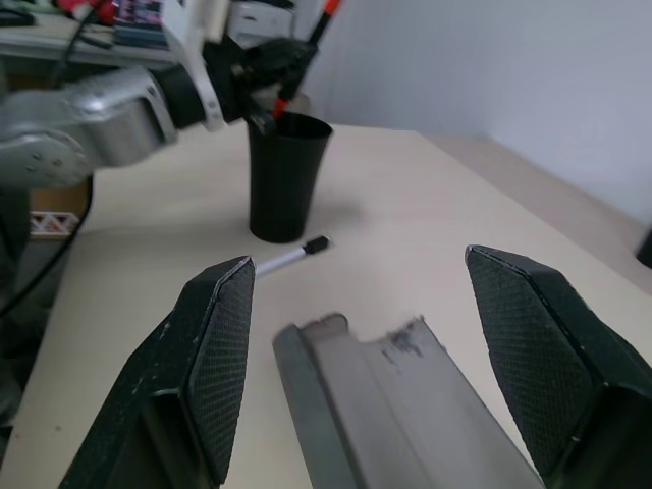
Q: Distance from camera to the point at 251,85: does it exceed 0.21 meters?
A) Yes
B) No
A: A) Yes
Q: Distance from camera to the point at 265,66: does it exceed 0.1 meters?
A) No
B) Yes
A: B) Yes
Q: Distance from camera to the point at 390,399: does it exceed 0.2 meters?
A) Yes
B) No
A: A) Yes
Q: Distance from camera to the point at 483,175: does it exceed 0.5 meters?
A) Yes
B) No
A: A) Yes
Q: Distance from camera to the point at 455,159: does it exceed 0.4 meters?
A) Yes
B) No
A: A) Yes
Q: Distance from camera to the point at 193,16: does it exceed 0.2 meters?
A) Yes
B) No
A: A) Yes
